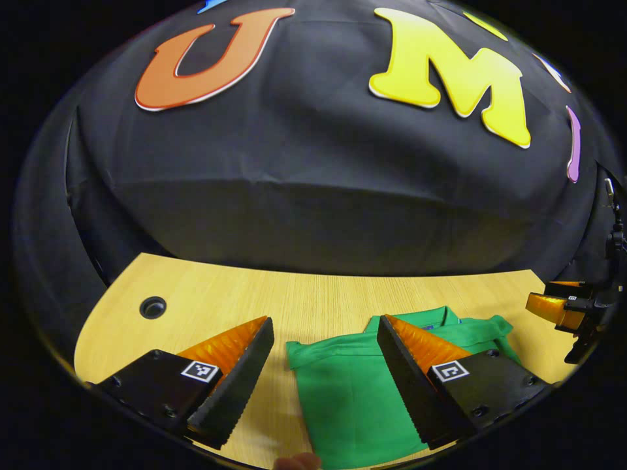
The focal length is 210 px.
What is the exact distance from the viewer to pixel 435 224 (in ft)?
0.987

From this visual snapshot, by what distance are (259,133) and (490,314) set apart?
52.8 centimetres

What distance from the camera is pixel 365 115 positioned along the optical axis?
0.758ft

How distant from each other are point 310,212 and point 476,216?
0.291m

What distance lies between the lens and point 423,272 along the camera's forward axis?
0.361 meters

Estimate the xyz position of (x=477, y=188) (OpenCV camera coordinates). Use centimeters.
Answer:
(26.9, -9.0, 25.8)

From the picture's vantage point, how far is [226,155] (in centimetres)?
26.7

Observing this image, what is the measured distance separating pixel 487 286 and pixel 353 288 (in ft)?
1.061

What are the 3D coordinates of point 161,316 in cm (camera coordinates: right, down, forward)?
(-25.3, 14.9, 24.9)

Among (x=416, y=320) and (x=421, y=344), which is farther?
(x=416, y=320)

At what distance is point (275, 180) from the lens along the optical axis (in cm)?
28.4

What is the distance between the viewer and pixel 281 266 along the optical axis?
1.206 ft

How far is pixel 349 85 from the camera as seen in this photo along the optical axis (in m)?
0.211

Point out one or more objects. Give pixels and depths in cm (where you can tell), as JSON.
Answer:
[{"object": "wooden table", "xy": [208, 294], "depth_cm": 31.3}, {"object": "green short-sleeved shirt", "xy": [345, 398]}]

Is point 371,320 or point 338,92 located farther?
point 371,320

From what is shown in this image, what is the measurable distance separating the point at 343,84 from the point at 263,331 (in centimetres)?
32.4

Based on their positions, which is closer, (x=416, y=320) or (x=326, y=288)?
(x=416, y=320)

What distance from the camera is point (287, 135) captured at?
25.3 centimetres
